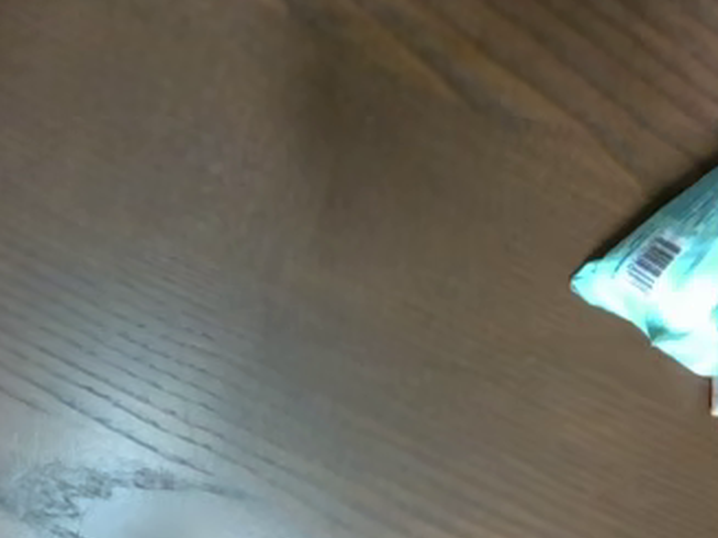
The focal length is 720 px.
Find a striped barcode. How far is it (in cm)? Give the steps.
Position in the image: (659, 251)
Opposite edges: (634, 283), (669, 238)
Span in the image = √((669 - 634)² + (283 - 238)²) = 57 px
Real span ≈ 2.2 cm
Depth = focal length · real span / span in the image = 720 · 2.2 / 57 = 27.8 cm
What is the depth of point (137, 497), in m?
0.296
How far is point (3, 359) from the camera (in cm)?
28.0
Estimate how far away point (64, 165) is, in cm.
27.0
